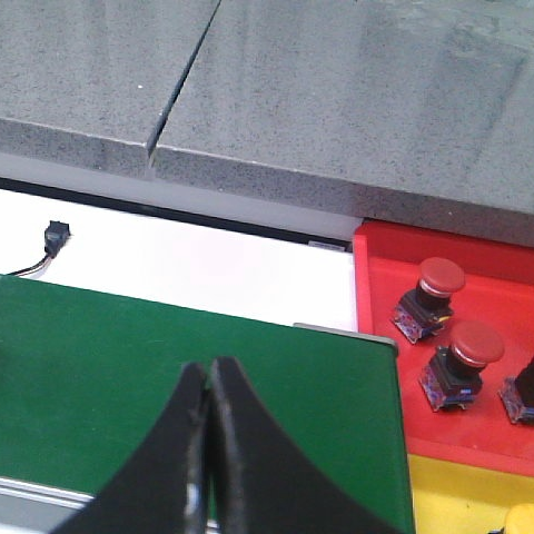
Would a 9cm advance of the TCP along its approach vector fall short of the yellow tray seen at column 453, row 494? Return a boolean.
True
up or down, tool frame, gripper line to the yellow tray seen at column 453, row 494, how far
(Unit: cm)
Down by 22.9cm
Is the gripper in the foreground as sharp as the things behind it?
No, the gripper looks blurry while the things behind it are fairly sharp.
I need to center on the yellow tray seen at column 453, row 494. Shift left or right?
Right
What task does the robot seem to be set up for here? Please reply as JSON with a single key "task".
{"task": "possibly sorting or picking up small parts from bins"}
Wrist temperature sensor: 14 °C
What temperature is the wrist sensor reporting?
14 °C
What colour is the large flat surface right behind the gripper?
Dark green
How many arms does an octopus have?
Eight
